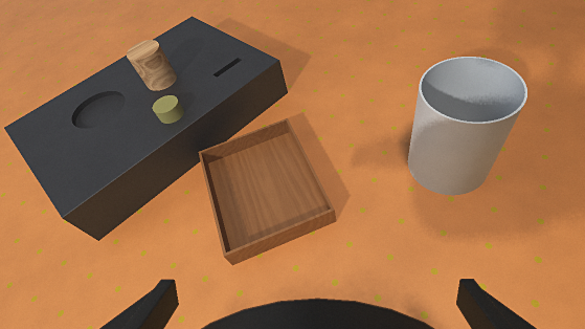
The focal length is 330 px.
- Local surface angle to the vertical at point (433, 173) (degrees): 0
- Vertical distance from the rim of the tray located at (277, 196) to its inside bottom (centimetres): 1.5
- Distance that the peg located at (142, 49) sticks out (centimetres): 3.3
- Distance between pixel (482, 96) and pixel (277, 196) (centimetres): 17.2
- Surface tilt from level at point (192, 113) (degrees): 0
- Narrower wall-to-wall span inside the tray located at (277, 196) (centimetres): 8.0
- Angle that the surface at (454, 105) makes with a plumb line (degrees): 0
